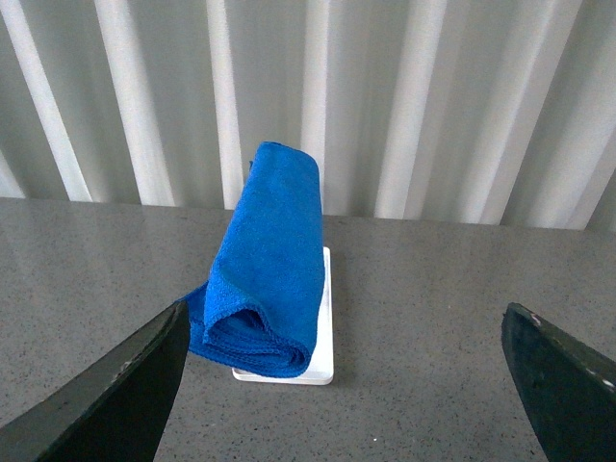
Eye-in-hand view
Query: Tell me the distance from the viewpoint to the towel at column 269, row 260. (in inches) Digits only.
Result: 13
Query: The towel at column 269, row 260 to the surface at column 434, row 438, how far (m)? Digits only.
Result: 0.23
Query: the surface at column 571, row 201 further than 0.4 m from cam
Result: Yep
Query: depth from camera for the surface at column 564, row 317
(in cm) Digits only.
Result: 51
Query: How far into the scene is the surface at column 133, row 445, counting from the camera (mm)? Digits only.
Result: 75
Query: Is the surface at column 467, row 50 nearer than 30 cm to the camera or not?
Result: Nope
